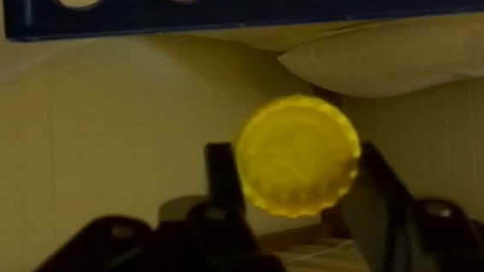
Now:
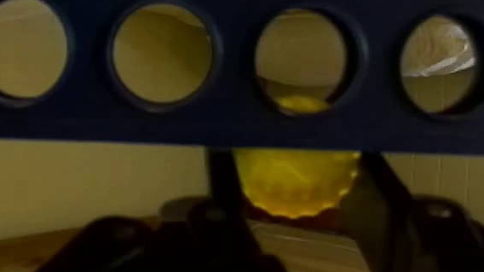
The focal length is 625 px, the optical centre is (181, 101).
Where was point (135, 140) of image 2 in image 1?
[280, 19]
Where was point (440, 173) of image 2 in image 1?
out of view
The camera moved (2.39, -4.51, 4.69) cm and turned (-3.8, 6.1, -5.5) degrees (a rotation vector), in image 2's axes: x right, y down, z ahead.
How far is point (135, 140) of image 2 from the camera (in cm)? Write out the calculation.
Same point in image 1: (280, 19)
Lens distortion: small
Corrected for the turn = (280, 19) rotated by (3.8, -6.1, 5.5) degrees = (223, -16)
Parallax in y = -16 − 140 = -156 px
Pixels from centre = -16 − 101 = -117 px
Depth = (focal length × move down − pixels from centre × move ahead) / parallax = (625 × (-4.51) − (-117) × 4.69) / (-156) = (-2818.75 − (-548.73)) / (-156) = -2270.02 / (-156) = 14.6 cm
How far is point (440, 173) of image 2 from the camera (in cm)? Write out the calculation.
Same point in image 1: out of view, so can't triangulate
Depth ≈ 170.4 cm
